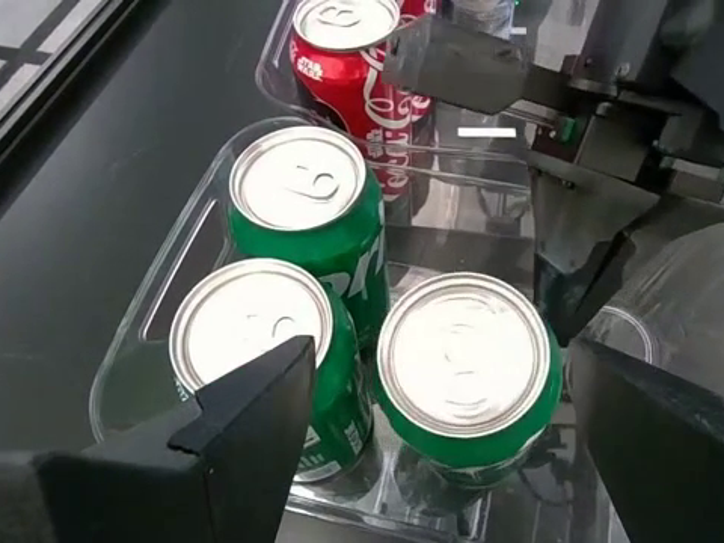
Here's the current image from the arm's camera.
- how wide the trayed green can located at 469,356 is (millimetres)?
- Around 61 mm.
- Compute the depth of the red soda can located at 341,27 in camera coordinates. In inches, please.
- Around 9.6 in.
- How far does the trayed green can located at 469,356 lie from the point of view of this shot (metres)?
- Around 0.155 m.
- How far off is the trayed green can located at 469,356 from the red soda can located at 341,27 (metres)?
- Around 0.181 m.
